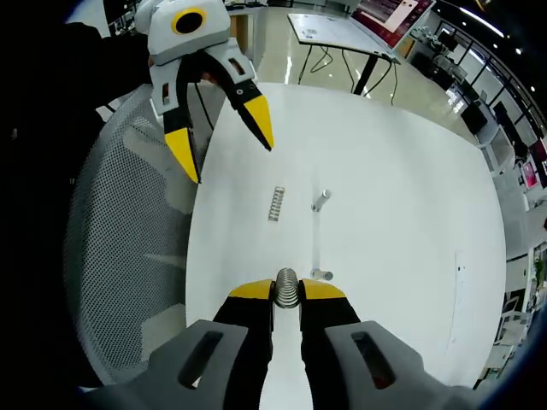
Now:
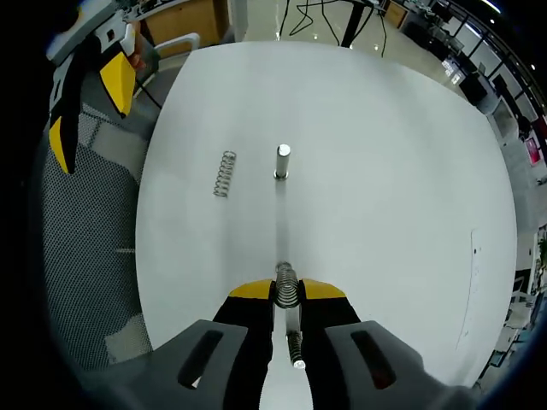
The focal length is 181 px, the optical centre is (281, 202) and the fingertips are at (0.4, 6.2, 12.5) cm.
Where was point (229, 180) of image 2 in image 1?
[279, 209]
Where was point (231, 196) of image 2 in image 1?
[280, 221]
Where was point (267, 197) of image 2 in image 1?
[306, 224]
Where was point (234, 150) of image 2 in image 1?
[283, 186]
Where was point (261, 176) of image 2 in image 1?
[302, 207]
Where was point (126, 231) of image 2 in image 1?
[178, 238]
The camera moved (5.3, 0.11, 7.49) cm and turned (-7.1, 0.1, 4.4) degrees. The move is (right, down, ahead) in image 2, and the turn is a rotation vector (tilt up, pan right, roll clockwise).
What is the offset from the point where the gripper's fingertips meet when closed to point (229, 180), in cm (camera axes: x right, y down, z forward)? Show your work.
Same point in image 1: (279, 209)
Lens distortion: small
Without the rotation = (279, 209) rotated by (7.1, -0.1, -4.4) degrees = (278, 187)
Shift in x = 278 − 229 = 49 px
Pixels from centre = 278 − 281 = -3 px
Depth = (focal length × move right − pixels from centre × move ahead) / shift = (181 × 5.3 − (-3) × 7.49) / 49 = (959.3 − (-22.47)) / 49 = 981.77 / 49 = 20.0 cm
Right of the camera ≈ -5.9 cm
Down from the camera ≈ -2.5 cm
Offset = (right, down, depth) − fingertips = (-5.9, -2.5, 20.0) − (0.4, 6.2, 12.5) = (-6.3, -8.7, 7.5) cm
Between the fingers? no
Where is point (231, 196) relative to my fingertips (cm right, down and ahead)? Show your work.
Same point in image 1: (280, 221)
Lens distortion: small
Without the rotation = (280, 221) rotated by (7.1, -0.1, -4.4) degrees = (280, 199)
Shift in x = 280 − 231 = 49 px
Pixels from centre = 280 − 281 = -1 px
Depth = (focal length × move right − pixels from centre × move ahead) / shift = (181 × 5.3 − (-1) × 7.49) / 49 = (959.3 − (-7.49)) / 49 = 966.79 / 49 = 19.7 cm
Right of the camera ≈ -5.6 cm
Down from the camera ≈ -0.7 cm
Offset = (right, down, depth) − fingertips = (-5.6, -0.7, 19.7) − (0.4, 6.2, 12.5) = (-6.0, -6.9, 7.2) cm
Between the fingers? no
